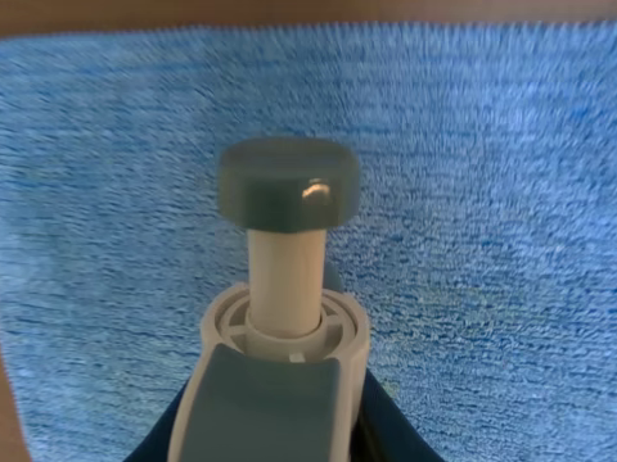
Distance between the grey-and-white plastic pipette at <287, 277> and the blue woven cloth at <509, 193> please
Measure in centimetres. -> Roughly 9.8 centimetres.
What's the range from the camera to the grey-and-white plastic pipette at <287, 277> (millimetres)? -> Around 72 millimetres.
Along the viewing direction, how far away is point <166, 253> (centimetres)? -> Roughly 16.5 centimetres from the viewpoint.
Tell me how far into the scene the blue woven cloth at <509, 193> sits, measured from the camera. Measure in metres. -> Looks like 0.140 metres.
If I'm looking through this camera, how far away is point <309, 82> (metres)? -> Close to 0.138 metres.
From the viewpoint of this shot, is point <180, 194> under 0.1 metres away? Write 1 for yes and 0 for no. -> 0
